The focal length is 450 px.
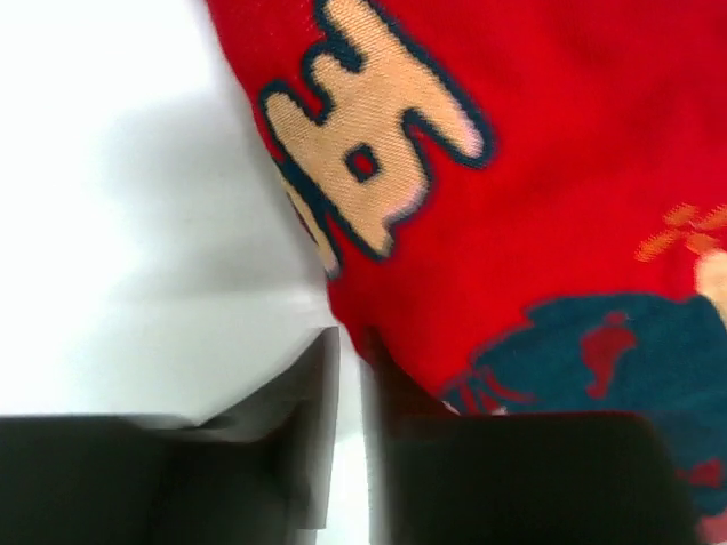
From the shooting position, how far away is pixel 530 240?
14.0cm

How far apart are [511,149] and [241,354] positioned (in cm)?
12.1

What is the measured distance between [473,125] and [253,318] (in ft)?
0.335

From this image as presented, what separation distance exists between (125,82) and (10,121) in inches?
1.37

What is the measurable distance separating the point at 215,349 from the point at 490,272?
0.105 metres

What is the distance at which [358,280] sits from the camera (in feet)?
0.456

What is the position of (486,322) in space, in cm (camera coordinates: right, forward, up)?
(4.1, 15.0, -1.7)

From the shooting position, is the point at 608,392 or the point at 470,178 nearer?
the point at 470,178

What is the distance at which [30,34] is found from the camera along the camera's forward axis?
12.2 cm

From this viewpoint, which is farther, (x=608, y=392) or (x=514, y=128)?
(x=608, y=392)

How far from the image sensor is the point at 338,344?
17.8cm

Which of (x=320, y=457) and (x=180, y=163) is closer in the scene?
(x=320, y=457)

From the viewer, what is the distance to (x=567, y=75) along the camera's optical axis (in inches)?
4.74

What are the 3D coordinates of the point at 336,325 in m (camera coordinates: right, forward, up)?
(-0.010, 0.175, -0.020)

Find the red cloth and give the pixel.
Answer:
(546, 170)

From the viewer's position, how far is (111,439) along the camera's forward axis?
0.107 feet

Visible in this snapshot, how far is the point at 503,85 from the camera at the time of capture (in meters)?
0.120

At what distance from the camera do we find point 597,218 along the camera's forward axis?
0.461 ft
